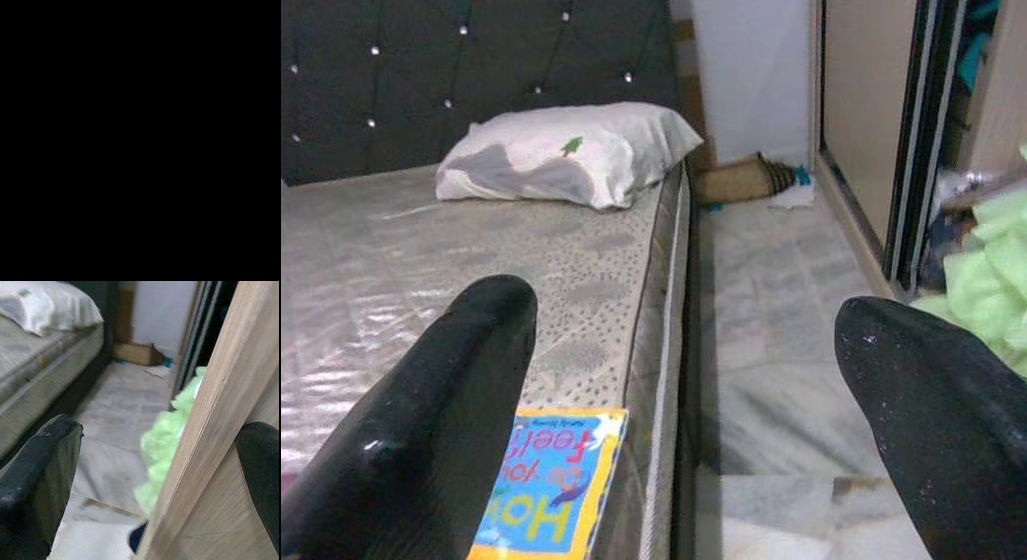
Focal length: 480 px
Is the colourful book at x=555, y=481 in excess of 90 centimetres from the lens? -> Nope.
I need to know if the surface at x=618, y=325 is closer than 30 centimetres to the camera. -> Nope.
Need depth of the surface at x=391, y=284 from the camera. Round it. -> About 96 centimetres.
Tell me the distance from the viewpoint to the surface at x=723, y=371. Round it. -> About 115 centimetres.
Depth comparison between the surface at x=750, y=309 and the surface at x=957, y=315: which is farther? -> The surface at x=750, y=309.
